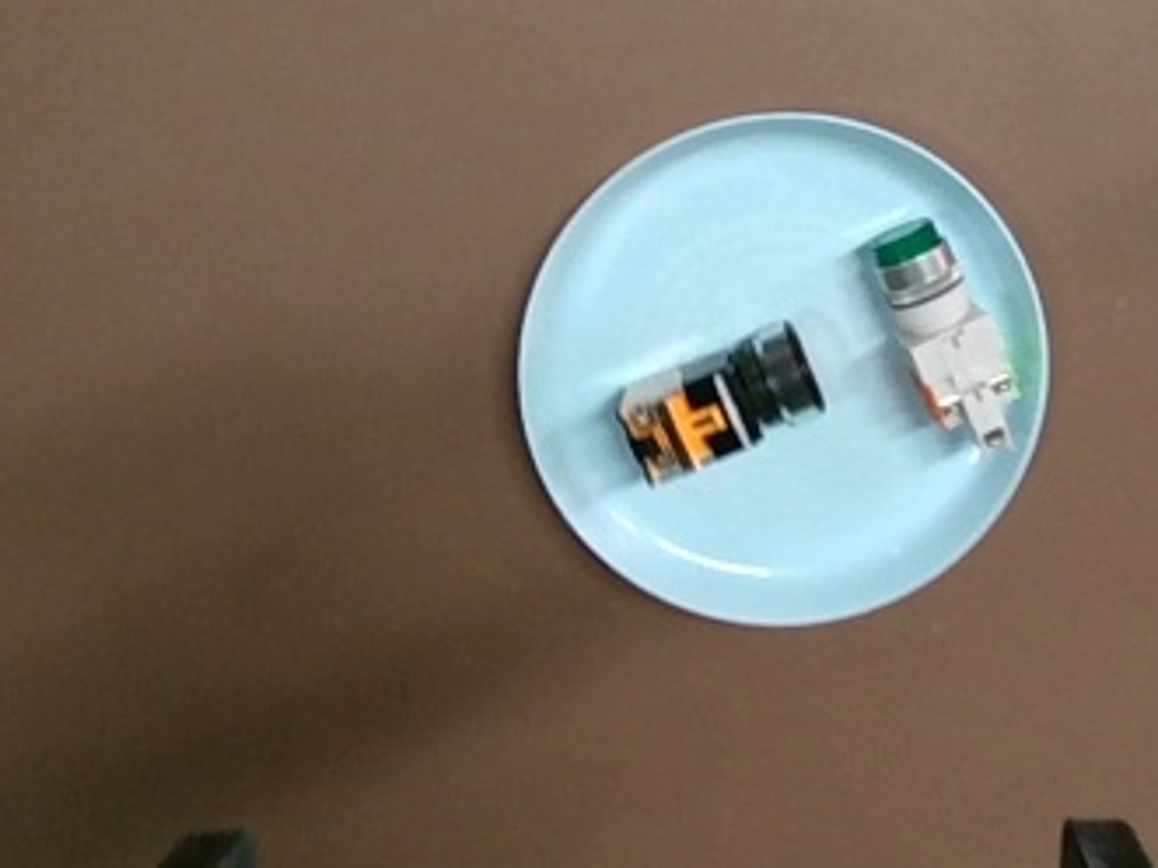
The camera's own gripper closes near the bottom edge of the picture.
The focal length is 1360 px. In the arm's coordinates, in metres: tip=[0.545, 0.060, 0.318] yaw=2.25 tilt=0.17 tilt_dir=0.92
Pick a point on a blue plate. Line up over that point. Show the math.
Blue plate: pixel (732, 229)
Going straight down, the gripper lands at: (688, 290)
Error right in the image ≈ 0.017 m
Error up in the image ≈ 0.021 m
Image right, in the arm's axes = (cos(yaw), sin(yaw)) = (cos(2.25), sin(2.25)) = (-0.628, 0.778)
Image up, in the arm's axes = (-sin(yaw), cos(yaw)) = (-0.778, -0.628)
Move = error right × image right + error up × image up = 0.017 × (-0.628, 0.778) + 0.021 × (-0.778, -0.628) = (-0.027, 0.000) m
Goal = tip + move = (0.545, 0.060) + (-0.027, 0.000) = (0.518, 0.060) m
Distance to move = √((-0.027)² + 0.000²) = 0.027 m
Lined up before the move (within 0.02 m)? 0.027 ≥ 0.02, so no
